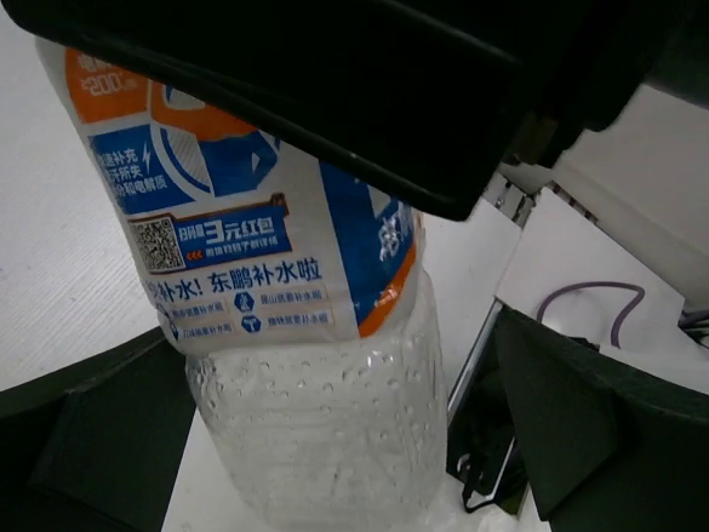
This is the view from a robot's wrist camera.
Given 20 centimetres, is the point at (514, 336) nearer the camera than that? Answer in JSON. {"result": true}
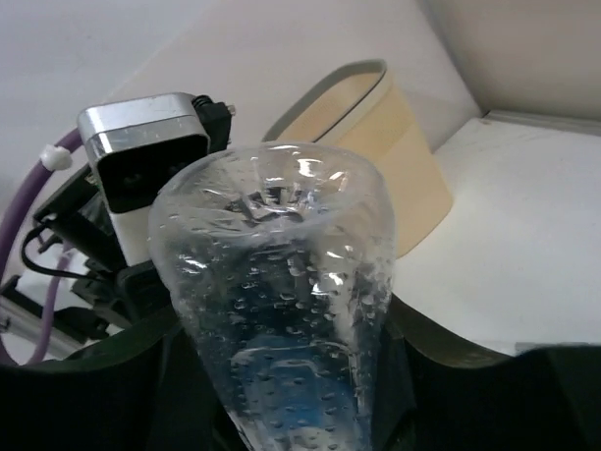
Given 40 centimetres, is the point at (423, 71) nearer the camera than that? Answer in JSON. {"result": false}
